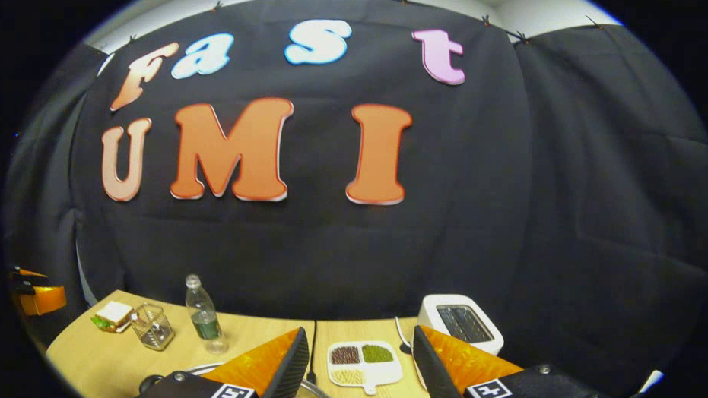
[request] How far does the surface at <406, 323> lie from the point of view of this shot? (Unit: centimeters) Number only.
[reply] 57.4
[request] How far does the surface at <350, 267> lie from the point of view of this shot? (Unit: centimeters) Number only.
[reply] 57.3
[request] How far does the surface at <354, 304> lie from the point of view of this shot? (Unit: centimeters) Number only.
[reply] 58.8
[request] How far does the surface at <379, 349> lie from the point of view of this shot? (Unit: centimeters) Number only.
[reply] 45.3
[request] How far does the surface at <453, 225> lie from the point of view of this shot? (Unit: centimeters) Number only.
[reply] 58.8
